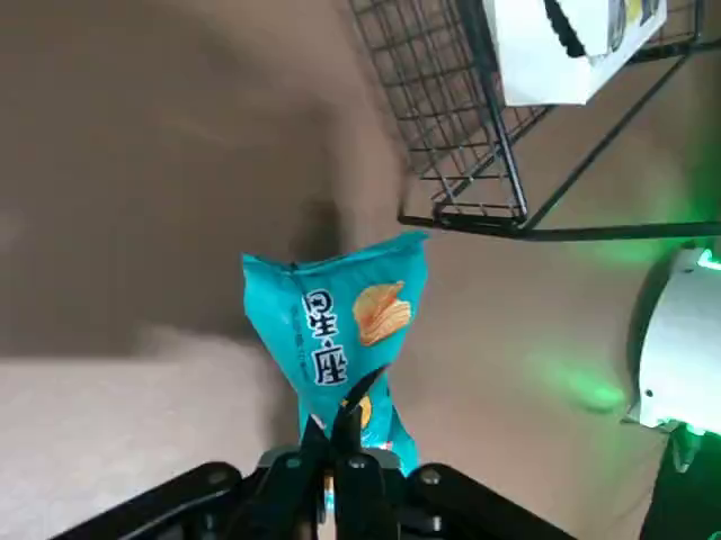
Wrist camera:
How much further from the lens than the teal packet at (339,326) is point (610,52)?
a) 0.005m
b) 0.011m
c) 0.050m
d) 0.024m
c)

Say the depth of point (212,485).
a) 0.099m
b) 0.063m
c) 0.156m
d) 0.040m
a)

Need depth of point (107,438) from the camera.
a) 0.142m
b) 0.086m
a)

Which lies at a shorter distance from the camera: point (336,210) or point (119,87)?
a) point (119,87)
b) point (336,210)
a)

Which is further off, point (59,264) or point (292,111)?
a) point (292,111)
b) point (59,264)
a)

